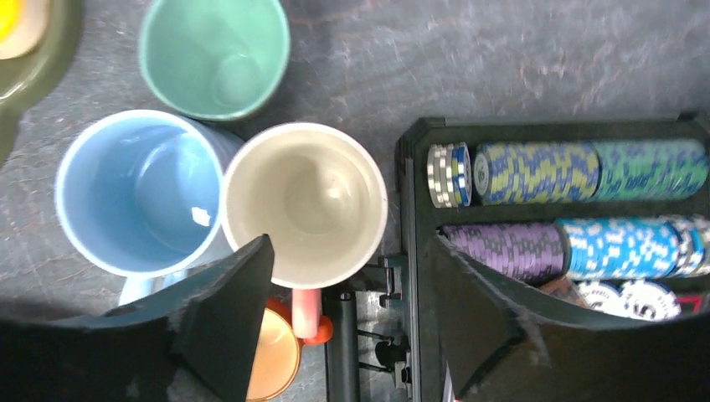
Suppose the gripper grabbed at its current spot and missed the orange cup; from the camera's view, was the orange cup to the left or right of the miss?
left

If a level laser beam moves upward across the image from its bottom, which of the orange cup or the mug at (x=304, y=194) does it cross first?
the orange cup

